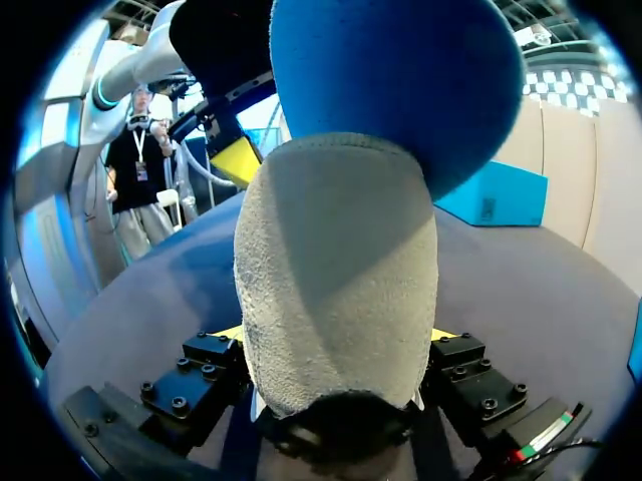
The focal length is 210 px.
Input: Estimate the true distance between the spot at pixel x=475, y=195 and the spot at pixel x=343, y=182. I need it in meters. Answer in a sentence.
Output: The distance of the spot at pixel x=475, y=195 from the spot at pixel x=343, y=182 is about 0.410 m.
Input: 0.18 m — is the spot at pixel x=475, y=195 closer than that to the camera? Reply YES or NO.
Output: NO
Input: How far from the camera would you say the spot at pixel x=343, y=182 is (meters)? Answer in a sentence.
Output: The camera is separated from the spot at pixel x=343, y=182 by 0.056 m.
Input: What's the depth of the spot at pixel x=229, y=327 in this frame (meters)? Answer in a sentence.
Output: Relative to the camera, the spot at pixel x=229, y=327 sits at a depth of 0.148 m.
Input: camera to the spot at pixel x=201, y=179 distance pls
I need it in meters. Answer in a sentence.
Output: The spot at pixel x=201, y=179 has a depth from the camera of 1.786 m.
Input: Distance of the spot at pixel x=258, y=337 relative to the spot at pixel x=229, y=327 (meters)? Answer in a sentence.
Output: Between the spot at pixel x=229, y=327 and the spot at pixel x=258, y=337, the distance is 0.115 m.
